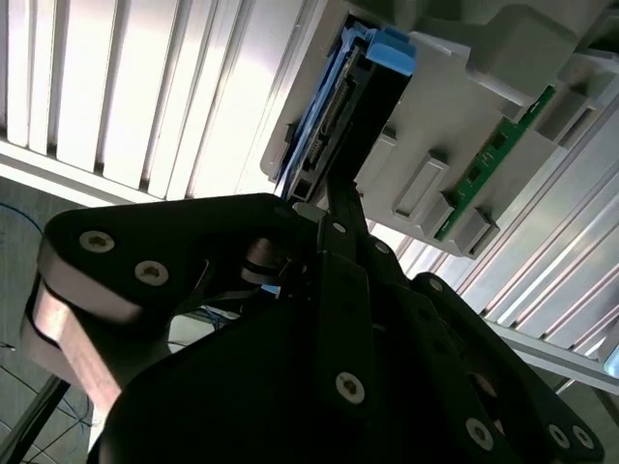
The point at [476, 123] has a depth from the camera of twenty-nine centimetres.
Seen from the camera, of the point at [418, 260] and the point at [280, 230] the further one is the point at [418, 260].
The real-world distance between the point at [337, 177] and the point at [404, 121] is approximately sixteen centimetres.
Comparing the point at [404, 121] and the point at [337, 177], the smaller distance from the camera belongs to the point at [337, 177].
